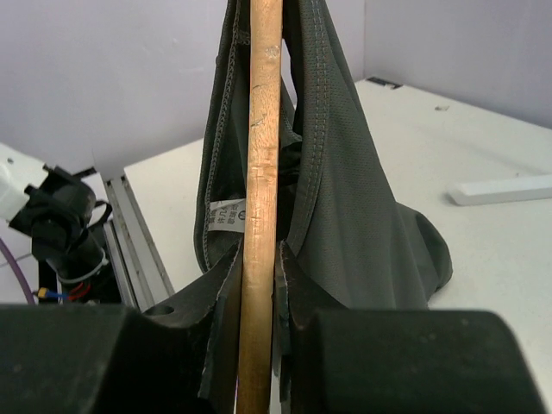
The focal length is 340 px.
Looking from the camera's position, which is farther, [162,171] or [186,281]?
[162,171]

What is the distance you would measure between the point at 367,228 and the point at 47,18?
66.4 centimetres

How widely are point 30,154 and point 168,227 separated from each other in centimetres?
35.0

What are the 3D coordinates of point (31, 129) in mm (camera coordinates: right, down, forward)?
(-462, -155, 630)

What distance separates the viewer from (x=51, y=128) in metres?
0.65

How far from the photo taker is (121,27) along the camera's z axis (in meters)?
0.62

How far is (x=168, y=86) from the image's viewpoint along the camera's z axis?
717 millimetres

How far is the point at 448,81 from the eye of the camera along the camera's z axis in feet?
2.49

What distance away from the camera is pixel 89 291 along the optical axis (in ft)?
1.46

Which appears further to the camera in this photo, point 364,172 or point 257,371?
point 364,172

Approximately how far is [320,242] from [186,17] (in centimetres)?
66.9

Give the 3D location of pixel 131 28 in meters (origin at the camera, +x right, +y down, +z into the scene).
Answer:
(-0.274, -0.349, 0.633)

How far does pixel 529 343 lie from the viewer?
323 millimetres

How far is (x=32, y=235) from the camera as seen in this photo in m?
0.38

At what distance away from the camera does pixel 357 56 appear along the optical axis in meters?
0.92

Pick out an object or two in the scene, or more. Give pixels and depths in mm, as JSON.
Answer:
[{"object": "white label", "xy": [228, 214], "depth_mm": 176}]

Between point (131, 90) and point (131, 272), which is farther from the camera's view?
point (131, 90)

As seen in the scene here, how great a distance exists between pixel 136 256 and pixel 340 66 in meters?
0.45
